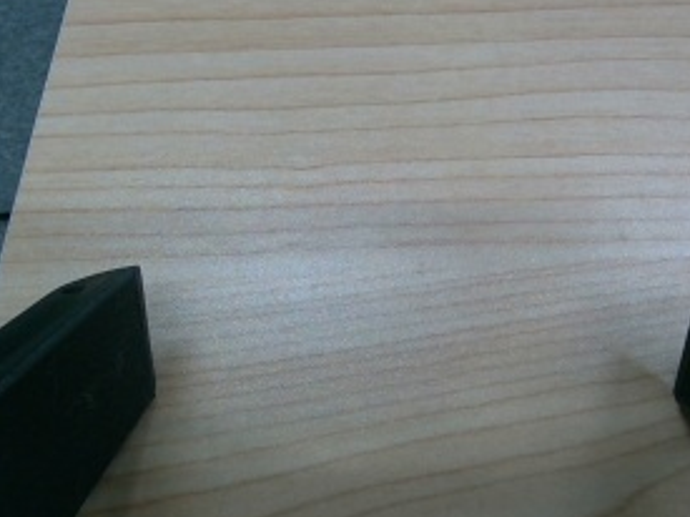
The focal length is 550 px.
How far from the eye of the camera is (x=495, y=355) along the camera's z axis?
0.439 ft

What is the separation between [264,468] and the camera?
124 millimetres

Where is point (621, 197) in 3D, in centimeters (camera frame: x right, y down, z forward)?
(7.9, -1.7, 15.2)

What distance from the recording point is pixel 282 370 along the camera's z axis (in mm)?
133

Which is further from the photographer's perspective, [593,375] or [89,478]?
[593,375]

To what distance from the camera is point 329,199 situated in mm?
152

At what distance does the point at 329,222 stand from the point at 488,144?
0.173 feet

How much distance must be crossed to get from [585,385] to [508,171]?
6.2 cm

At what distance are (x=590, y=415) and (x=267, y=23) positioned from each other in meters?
0.150

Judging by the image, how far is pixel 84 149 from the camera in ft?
0.522

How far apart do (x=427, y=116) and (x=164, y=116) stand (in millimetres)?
78

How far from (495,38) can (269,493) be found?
0.495 feet

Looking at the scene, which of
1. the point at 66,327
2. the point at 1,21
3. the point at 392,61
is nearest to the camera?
the point at 66,327

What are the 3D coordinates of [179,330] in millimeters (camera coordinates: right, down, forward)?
(-41, 18, 137)

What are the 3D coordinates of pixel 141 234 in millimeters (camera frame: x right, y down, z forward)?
(-54, -6, 148)

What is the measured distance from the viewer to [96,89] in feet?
0.552

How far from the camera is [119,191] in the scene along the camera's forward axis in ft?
0.503

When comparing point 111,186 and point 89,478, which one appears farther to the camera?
point 111,186

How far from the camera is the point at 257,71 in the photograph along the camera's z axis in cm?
17.1

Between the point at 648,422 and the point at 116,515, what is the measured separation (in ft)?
0.406

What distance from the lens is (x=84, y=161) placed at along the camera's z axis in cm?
15.8

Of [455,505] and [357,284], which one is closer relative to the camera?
[455,505]

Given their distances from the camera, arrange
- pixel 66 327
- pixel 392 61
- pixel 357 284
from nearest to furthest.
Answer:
pixel 66 327 → pixel 357 284 → pixel 392 61
